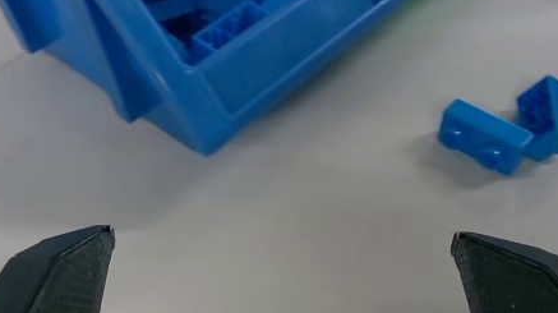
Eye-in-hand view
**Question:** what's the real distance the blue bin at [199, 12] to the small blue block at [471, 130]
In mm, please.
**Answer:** Around 148 mm

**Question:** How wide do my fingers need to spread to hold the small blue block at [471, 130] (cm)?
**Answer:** Around 1.7 cm

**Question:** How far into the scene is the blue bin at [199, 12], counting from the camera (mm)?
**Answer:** Around 257 mm

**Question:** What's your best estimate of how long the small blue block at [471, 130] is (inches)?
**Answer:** Around 1.3 in

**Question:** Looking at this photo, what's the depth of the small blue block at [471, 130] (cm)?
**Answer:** Around 18.9 cm

